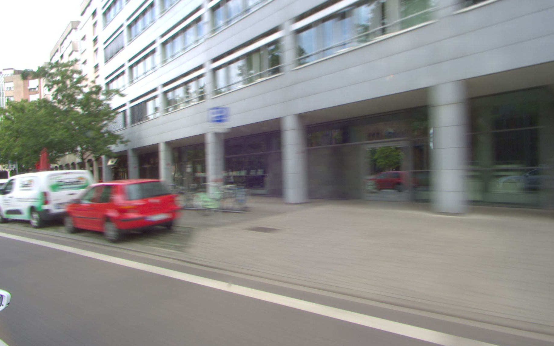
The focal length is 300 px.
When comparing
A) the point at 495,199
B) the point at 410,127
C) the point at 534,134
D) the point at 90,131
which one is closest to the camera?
the point at 495,199

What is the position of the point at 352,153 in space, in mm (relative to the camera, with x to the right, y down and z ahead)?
(3423, -860, 13547)

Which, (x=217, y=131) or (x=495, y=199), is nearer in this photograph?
(x=217, y=131)

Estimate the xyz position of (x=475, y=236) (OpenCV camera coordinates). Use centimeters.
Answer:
(422, 130, 637)

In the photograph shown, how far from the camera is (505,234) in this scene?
6.45 metres

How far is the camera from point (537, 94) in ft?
33.7

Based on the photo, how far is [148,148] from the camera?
1001 inches

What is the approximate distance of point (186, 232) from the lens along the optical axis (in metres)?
7.81

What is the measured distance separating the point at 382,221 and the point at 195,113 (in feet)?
43.9

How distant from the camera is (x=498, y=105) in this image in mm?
11788

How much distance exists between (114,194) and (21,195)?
218 inches

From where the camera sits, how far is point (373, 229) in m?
7.37

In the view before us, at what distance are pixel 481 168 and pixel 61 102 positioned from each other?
27164 millimetres

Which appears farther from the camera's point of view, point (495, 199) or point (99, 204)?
point (495, 199)

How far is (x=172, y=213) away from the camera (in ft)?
24.9

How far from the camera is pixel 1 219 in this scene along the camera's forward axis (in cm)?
1114

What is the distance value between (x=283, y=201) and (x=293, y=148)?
108 inches

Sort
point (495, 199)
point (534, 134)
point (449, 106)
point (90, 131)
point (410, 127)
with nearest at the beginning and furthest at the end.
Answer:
point (449, 106), point (495, 199), point (410, 127), point (534, 134), point (90, 131)

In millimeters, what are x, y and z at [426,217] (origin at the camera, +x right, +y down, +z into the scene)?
(4289, 1227, 8596)

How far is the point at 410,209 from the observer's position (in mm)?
10085

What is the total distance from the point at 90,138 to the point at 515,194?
22.0 metres

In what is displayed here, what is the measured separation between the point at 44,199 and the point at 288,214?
308 inches

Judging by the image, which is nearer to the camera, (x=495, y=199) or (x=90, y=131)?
(x=495, y=199)
